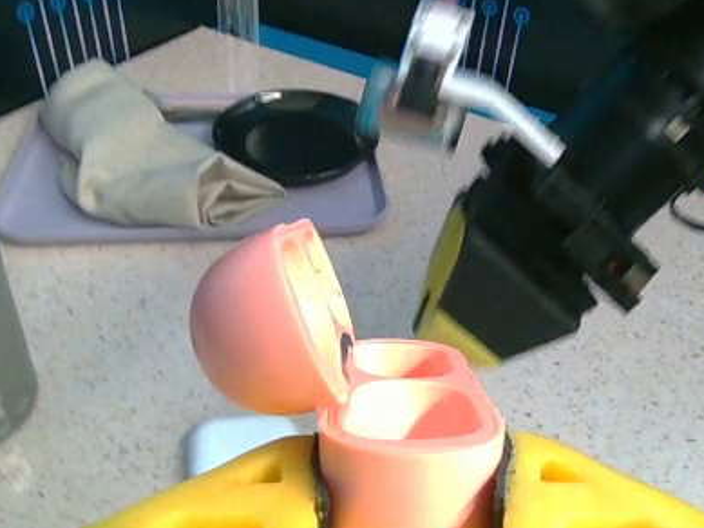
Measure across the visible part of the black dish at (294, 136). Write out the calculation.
Actual size ~ 12.9 cm
Edges: (214, 143), (357, 133)
Size in pixels = sqrt((357 - 214)**2 + (143 - 133)**2) = 143 px
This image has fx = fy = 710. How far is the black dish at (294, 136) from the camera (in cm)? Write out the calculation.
Depth = focal length * actual size / size in pixels = 710 * 12.9 / 143 = 64.0 cm
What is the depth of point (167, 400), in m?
0.422
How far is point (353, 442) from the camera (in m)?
0.072
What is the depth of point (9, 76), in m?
0.658
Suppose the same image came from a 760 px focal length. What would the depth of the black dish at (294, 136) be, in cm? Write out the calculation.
Depth = focal length * actual size / size in pixels = 760 * 12.9 / 143 = 68.6 cm
